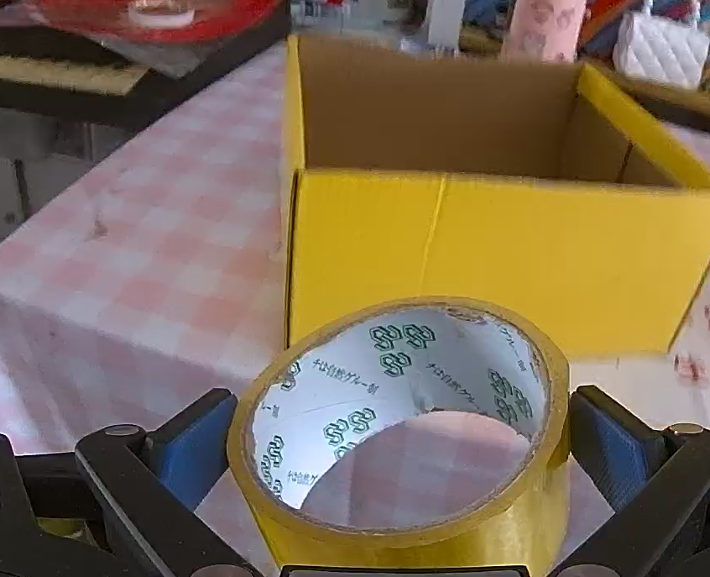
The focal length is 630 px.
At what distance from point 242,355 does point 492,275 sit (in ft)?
0.465

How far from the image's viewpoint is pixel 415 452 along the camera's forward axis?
1.068ft

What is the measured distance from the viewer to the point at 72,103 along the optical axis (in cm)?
61.9

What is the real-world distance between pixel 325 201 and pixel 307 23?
70.1 centimetres

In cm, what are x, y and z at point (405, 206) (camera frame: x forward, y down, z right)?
(27.9, -3.7, 2.3)

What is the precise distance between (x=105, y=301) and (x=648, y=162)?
0.361 meters

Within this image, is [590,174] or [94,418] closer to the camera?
[94,418]

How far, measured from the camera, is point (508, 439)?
312 mm

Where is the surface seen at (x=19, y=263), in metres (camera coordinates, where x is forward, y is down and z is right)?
(0.382, -0.014, -0.228)

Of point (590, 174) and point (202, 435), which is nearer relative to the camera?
point (202, 435)

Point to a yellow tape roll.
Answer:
(406, 523)

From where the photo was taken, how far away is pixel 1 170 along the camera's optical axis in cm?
116.8

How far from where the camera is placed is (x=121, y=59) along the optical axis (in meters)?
0.648

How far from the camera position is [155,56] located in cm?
60.3

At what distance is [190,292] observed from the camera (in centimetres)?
38.0

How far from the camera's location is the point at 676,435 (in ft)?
0.334

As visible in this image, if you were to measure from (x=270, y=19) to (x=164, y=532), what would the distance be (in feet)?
2.632

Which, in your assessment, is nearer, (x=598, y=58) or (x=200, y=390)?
(x=200, y=390)
